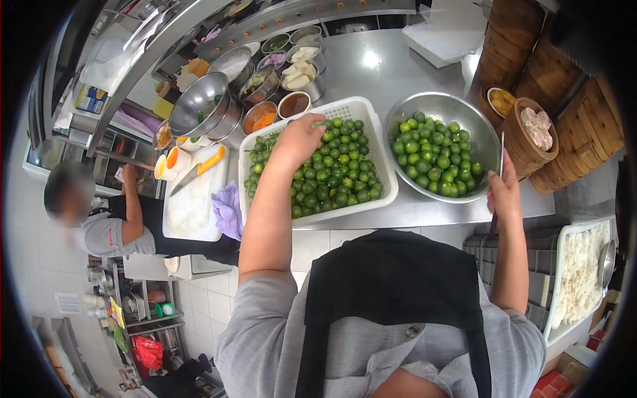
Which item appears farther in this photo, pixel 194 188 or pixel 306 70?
pixel 194 188

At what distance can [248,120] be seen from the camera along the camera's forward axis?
0.57 metres

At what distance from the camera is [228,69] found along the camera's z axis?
21.07 inches

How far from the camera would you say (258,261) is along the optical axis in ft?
1.06

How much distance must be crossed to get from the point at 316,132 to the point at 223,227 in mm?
428

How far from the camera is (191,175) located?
68.0cm

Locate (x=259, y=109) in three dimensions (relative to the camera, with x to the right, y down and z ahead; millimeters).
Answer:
(-184, -296, 554)

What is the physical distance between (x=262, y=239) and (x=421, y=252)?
0.24 meters

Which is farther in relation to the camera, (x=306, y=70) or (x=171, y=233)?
(x=171, y=233)

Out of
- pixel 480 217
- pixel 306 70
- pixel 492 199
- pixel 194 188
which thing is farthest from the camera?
pixel 194 188

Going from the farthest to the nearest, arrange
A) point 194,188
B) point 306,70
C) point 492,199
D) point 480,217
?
point 194,188 > point 306,70 > point 480,217 > point 492,199

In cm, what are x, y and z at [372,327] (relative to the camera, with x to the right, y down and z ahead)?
(5.1, 11.9, 17.1)

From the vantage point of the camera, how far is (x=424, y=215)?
1.421 feet

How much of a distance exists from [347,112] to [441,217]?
339 millimetres

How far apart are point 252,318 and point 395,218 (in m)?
0.38

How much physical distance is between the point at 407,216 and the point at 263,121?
0.49m

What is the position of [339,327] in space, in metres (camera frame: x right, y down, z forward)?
(0.019, 0.118, 0.175)

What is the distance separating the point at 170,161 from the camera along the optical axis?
2.103 feet

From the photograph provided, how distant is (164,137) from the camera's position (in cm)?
67.9

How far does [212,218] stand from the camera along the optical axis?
603 mm

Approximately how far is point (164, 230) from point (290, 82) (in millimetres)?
776

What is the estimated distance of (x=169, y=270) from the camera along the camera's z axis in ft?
3.98
